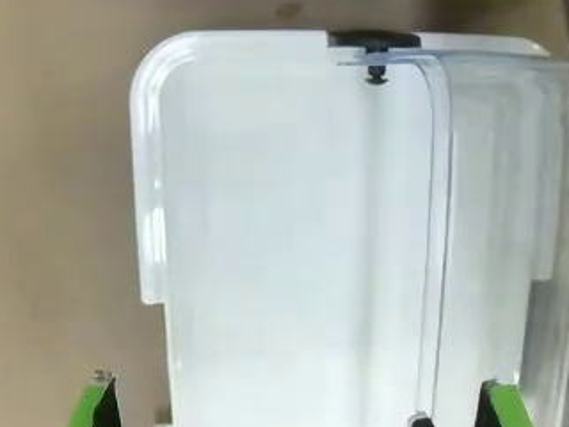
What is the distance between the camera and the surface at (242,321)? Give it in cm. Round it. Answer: 47 cm
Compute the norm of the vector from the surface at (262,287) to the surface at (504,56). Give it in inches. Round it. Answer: 10 in
